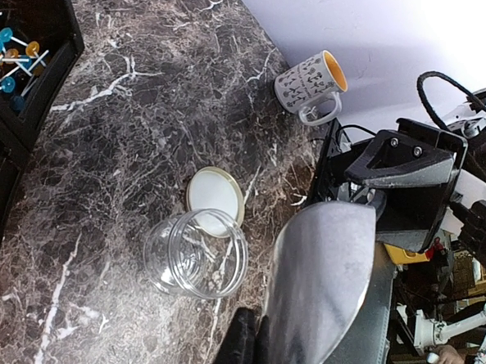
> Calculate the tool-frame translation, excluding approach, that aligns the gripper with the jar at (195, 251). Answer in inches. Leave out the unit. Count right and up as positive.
(-2.7, -4.5)
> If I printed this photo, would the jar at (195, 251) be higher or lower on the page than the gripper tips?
higher
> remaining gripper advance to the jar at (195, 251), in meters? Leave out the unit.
0.168
